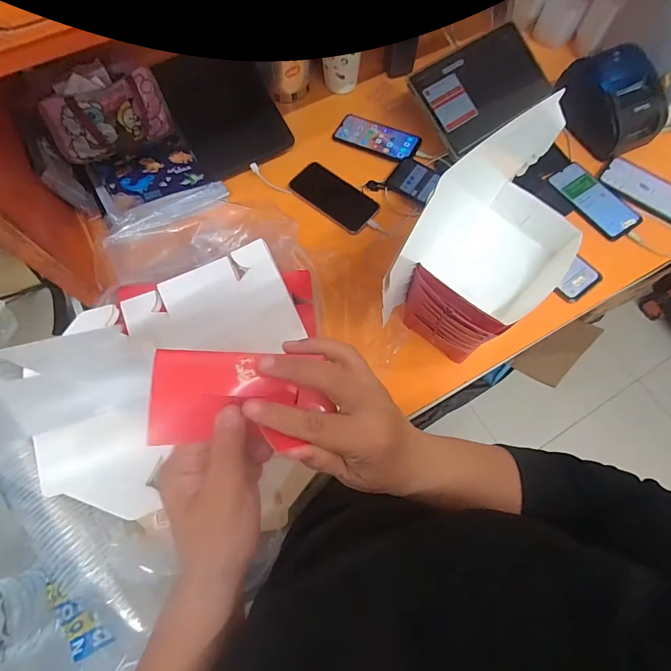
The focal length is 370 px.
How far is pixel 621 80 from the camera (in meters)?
0.665

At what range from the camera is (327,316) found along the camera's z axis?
59.2 centimetres

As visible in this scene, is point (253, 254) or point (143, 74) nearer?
point (253, 254)

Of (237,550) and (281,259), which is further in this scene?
(281,259)

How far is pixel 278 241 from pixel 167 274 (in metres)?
0.175

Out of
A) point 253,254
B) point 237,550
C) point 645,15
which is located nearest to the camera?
point 237,550

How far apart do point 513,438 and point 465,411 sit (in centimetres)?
51.7

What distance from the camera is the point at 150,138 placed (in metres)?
0.678

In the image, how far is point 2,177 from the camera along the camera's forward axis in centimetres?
61.3

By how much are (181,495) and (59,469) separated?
1.090 feet

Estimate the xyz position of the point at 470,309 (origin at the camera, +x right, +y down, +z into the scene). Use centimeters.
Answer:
(15.5, -2.9, 42.7)

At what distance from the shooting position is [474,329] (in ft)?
1.452

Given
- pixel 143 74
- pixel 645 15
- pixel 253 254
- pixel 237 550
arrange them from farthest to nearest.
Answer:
pixel 645 15, pixel 143 74, pixel 253 254, pixel 237 550

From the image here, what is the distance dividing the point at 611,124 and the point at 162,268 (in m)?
0.810

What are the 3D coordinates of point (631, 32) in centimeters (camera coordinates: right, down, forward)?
(56.1, -57.5, 70.4)

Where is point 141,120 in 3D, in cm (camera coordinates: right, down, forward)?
(-33.6, -37.2, 64.2)

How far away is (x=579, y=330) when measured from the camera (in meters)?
0.990

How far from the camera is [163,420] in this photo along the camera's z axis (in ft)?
0.740

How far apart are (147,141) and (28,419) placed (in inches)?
19.91

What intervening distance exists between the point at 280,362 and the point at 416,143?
0.637 m

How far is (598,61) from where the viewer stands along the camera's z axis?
26.36 inches

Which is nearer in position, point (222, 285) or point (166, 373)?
point (166, 373)

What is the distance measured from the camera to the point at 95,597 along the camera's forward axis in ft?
1.355
